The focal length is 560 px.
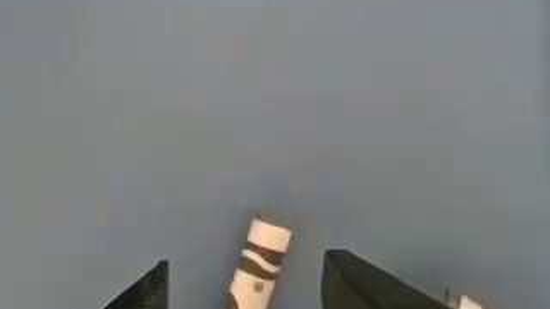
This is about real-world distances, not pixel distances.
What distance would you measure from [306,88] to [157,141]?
0.04 m

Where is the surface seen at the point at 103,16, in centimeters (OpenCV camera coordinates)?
(-3.9, -3.2, 12.5)

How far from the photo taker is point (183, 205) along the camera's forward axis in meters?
0.12

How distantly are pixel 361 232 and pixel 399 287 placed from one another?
30 mm

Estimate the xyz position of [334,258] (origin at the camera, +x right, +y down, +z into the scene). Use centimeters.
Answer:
(1.1, 2.0, 10.9)

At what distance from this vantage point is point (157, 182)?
12.3cm

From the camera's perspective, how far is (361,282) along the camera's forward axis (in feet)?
0.31

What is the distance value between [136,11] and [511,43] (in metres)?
0.08

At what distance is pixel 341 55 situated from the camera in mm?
126

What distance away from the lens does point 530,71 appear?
4.97 inches

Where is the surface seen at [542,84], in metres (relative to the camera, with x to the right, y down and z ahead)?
(0.054, -0.014, 0.126)

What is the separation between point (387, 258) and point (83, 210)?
0.07 m

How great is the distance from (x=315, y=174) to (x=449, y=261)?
0.03m

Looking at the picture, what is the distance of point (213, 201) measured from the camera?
4.83 inches

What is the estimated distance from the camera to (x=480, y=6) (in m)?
0.13

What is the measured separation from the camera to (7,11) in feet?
0.41

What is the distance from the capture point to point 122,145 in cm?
12.3

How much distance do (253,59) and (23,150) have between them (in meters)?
0.06
